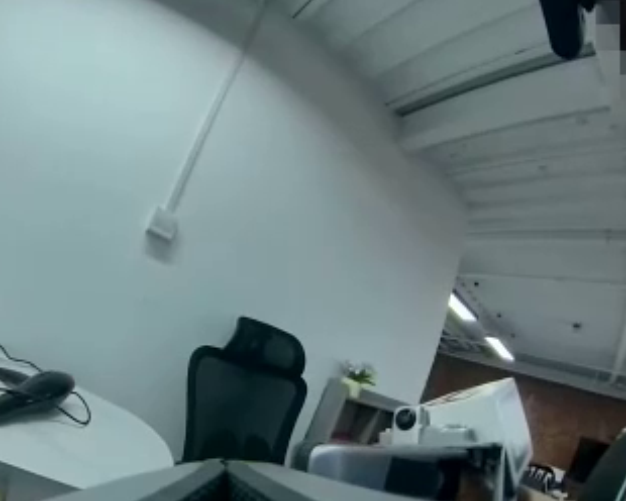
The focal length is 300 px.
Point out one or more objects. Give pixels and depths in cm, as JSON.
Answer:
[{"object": "dryer", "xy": [31, 396], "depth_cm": 39.7}]

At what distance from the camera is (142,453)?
19.87 inches

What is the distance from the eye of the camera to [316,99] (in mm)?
1571

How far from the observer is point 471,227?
2.919 meters

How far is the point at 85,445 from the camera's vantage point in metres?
0.413

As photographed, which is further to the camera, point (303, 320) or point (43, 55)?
point (303, 320)

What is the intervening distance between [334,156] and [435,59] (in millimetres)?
767

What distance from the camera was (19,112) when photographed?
702 mm

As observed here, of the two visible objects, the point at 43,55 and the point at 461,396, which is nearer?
the point at 461,396

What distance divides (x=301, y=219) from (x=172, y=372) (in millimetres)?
883

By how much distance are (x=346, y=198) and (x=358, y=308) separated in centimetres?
57.8

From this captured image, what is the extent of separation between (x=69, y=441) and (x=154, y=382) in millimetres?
556

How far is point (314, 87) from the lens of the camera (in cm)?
157.4

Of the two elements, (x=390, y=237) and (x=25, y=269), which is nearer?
(x=25, y=269)

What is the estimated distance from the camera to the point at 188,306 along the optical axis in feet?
3.444

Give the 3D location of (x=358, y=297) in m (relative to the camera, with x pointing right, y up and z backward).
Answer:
(0.249, -0.250, -1.670)

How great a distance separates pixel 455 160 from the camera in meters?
2.284

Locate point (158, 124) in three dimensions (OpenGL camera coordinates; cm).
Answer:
(-54.5, 49.8, -103.1)
